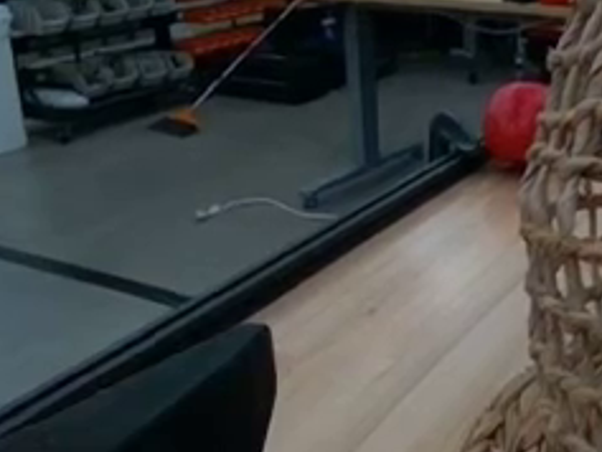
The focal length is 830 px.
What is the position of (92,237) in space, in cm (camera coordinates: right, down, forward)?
(-59.8, 3.5, 269.4)

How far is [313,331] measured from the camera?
18.27 inches

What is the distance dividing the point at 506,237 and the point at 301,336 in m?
0.178

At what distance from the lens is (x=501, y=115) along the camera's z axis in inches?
25.79

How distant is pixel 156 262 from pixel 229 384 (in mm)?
2422

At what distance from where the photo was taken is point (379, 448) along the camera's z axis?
0.362 m

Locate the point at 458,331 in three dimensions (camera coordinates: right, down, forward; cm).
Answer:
(8.6, 5.8, 44.6)

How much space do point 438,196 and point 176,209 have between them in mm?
2307

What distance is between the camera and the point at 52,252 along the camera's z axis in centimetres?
260.8

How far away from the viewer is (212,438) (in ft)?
0.300

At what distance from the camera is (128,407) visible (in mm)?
84

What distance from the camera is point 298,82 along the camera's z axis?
3954mm

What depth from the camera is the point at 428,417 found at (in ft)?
1.238

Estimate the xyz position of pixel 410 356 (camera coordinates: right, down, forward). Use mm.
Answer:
(58, 68, 430)

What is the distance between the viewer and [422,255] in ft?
1.775
